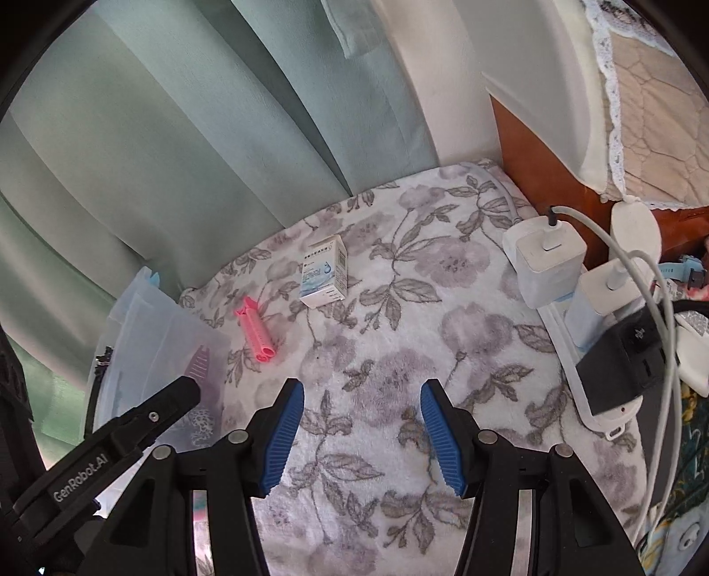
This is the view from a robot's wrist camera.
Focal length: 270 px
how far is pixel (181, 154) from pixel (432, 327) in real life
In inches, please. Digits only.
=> 14
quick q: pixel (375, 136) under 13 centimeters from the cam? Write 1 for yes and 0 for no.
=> 0
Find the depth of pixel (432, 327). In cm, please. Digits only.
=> 23
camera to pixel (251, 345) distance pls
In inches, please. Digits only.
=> 12
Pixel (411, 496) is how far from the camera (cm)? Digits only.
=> 16
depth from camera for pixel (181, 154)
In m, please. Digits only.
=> 0.24
